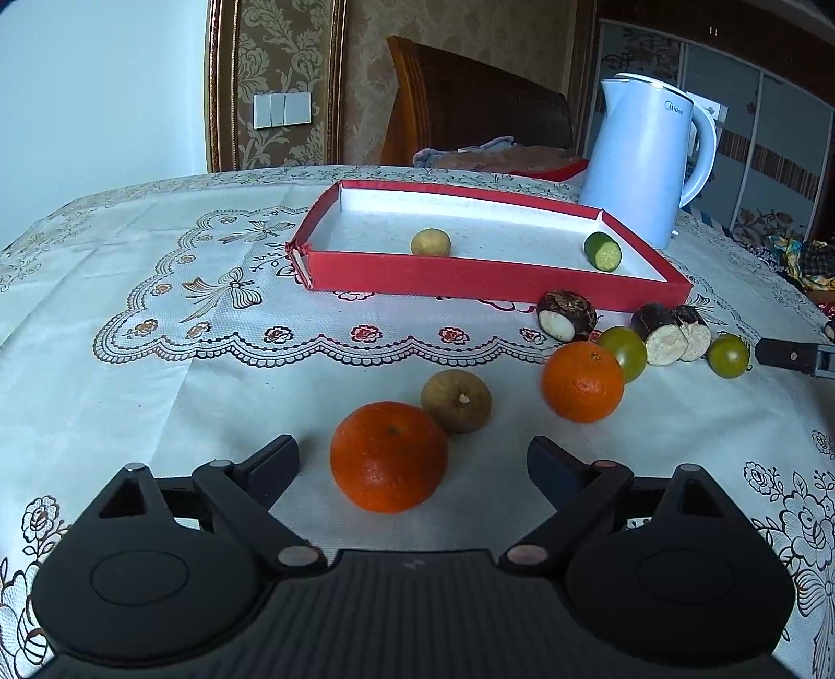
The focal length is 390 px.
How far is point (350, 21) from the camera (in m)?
0.859
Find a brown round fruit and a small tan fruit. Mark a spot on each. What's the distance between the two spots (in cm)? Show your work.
Brown round fruit: pixel (457, 400), depth ≈ 16.7 cm
Small tan fruit: pixel (430, 242), depth ≈ 30.2 cm
Offset in the image plane ≈ 10.6 cm
Depth offset = 30.2 − 16.7 = 13.5 cm
Total distance = √(offset in the image plane² + depth offset²) = √(10.6² + 13.5²) = 17.2 cm
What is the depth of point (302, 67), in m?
0.799
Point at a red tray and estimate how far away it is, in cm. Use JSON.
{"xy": [490, 279], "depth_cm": 26.1}
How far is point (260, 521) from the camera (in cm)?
6.9
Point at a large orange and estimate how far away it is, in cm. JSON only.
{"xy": [389, 455], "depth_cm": 12.9}
